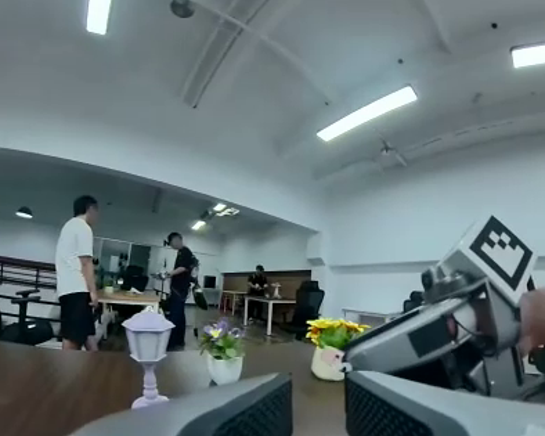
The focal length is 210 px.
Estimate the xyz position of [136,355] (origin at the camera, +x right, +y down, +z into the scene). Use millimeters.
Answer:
(-224, 197, 260)

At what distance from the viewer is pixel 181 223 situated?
585.4 cm

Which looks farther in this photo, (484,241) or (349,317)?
(349,317)

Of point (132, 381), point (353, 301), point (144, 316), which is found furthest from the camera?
point (353, 301)

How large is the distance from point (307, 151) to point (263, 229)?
2.579m

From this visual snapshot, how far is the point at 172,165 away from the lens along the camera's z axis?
9.147 feet

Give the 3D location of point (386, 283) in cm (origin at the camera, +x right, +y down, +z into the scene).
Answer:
(168.5, 92.2, 267.0)

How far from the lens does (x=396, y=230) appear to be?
8.979ft

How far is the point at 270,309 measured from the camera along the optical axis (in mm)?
3819

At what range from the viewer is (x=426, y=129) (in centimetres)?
238.3

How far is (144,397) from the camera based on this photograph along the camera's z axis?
25.4 cm

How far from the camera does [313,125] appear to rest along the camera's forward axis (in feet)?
9.919

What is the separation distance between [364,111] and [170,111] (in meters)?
2.540

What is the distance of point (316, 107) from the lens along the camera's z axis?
282.3cm

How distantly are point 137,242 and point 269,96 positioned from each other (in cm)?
484.8

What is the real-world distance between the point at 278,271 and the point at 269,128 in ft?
9.858

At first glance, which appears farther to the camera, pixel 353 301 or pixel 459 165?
pixel 353 301

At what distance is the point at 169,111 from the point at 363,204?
10.782ft

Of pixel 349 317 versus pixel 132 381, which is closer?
pixel 132 381

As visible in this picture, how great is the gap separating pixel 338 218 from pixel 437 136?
2.109 metres

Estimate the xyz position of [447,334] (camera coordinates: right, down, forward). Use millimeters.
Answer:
(120, 76, 96)

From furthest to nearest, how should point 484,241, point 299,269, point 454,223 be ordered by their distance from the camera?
point 299,269 → point 454,223 → point 484,241

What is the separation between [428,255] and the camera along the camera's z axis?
7.334ft
